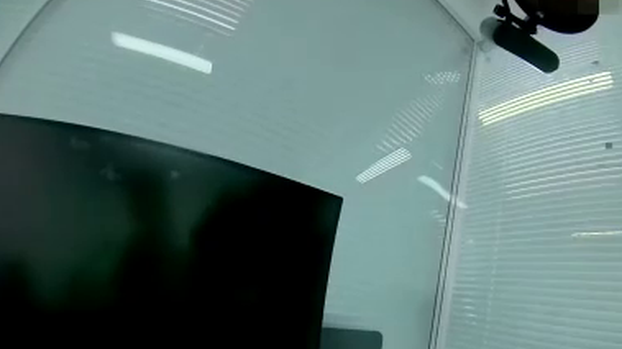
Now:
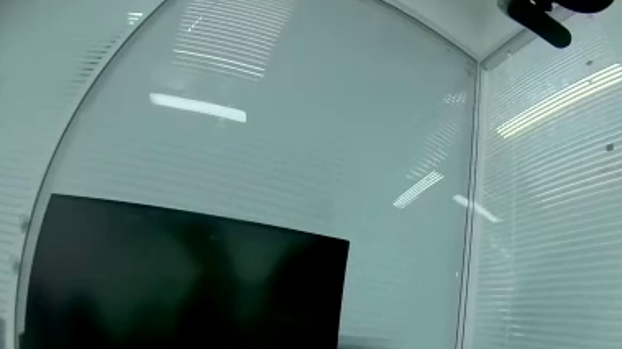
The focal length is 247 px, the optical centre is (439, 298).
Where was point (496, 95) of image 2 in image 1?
[489, 78]
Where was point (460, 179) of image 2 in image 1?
[445, 159]
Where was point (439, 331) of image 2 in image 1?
[414, 313]
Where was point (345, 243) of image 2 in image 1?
[338, 199]
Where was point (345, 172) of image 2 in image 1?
[330, 129]
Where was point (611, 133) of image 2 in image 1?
[610, 133]
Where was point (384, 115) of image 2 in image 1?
[378, 77]
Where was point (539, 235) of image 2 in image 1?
[526, 221]
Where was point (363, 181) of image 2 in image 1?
[348, 141]
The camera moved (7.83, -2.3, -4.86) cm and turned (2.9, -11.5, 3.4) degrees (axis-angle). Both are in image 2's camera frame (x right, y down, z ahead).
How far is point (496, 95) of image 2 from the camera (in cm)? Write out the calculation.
Match in image 1: (489, 78)
Lens distortion: too large to triangulate
Depth by eye ≈ 85.2 cm
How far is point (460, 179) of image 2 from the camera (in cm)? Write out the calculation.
Match in image 1: (445, 159)
Lens distortion: too large to triangulate
Depth by eye ≈ 84.9 cm
